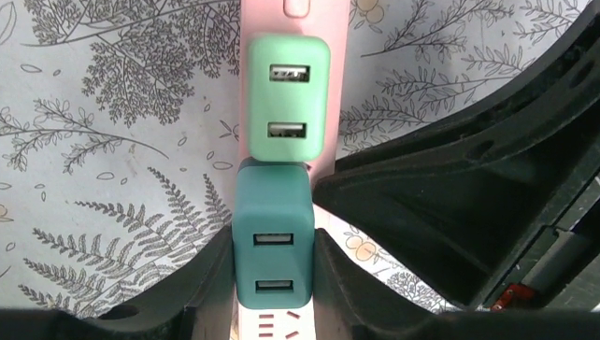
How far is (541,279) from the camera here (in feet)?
0.435

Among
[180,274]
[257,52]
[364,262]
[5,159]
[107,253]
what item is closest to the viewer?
[180,274]

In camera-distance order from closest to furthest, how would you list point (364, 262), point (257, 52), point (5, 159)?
point (257, 52)
point (5, 159)
point (364, 262)

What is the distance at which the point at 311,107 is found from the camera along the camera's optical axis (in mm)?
127

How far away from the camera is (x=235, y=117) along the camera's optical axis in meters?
0.201

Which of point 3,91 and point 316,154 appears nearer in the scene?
point 316,154

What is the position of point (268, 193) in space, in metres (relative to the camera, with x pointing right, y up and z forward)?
(-0.010, -0.008, 0.126)

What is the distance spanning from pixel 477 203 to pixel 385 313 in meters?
0.083

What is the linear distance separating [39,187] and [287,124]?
148 millimetres

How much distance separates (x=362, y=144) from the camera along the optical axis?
0.215 metres

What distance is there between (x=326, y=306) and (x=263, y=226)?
1.21 inches

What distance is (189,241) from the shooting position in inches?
8.61

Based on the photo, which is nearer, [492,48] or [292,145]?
[292,145]

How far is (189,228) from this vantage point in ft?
0.710

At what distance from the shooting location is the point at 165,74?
18.9 centimetres

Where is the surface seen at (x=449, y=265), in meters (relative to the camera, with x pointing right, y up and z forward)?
(0.059, -0.038, 0.160)

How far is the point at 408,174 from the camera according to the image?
5.86 inches

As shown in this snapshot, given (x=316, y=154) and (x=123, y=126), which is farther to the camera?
(x=123, y=126)

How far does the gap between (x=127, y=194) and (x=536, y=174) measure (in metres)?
0.181

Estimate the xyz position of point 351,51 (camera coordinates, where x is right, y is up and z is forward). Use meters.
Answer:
(0.025, 0.057, 0.199)

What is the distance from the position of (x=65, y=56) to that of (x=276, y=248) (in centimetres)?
13.8

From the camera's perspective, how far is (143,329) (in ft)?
0.172

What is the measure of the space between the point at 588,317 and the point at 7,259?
0.834 feet
